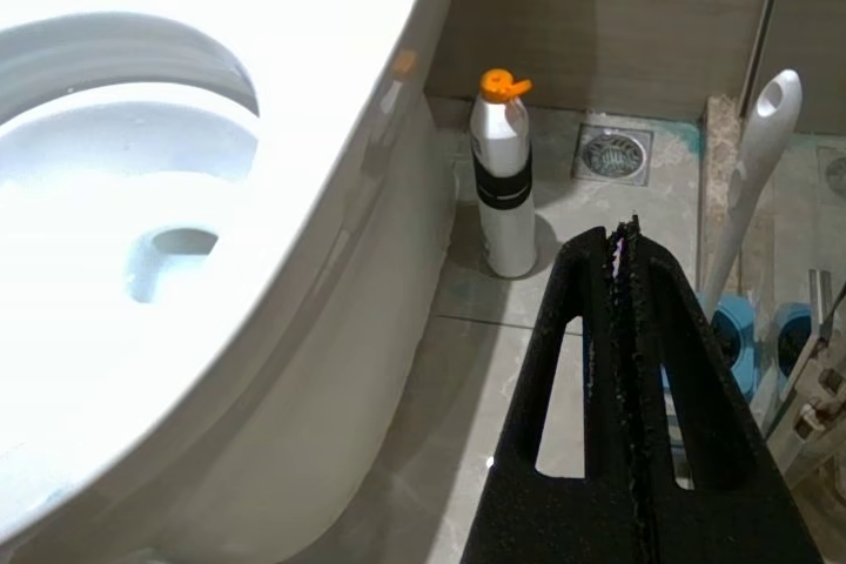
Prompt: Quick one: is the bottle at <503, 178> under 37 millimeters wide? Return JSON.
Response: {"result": false}

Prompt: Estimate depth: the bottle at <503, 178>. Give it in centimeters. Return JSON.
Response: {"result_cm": 73.6}

